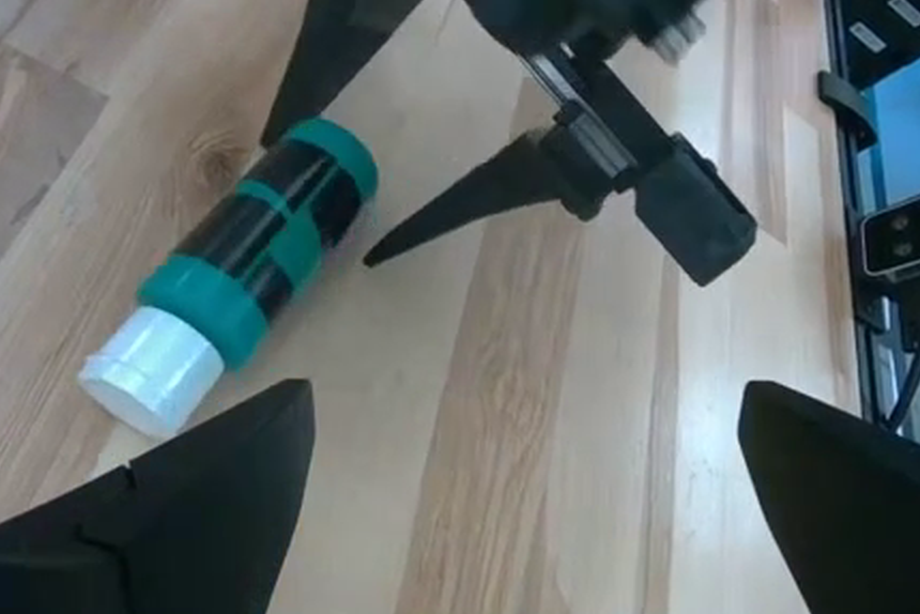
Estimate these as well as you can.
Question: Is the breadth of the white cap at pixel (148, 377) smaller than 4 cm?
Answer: Yes.

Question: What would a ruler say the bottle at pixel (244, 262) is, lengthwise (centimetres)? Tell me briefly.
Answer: Best guess, 10.0 cm.

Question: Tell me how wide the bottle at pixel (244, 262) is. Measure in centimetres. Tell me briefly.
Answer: Best guess: 3.1 cm.

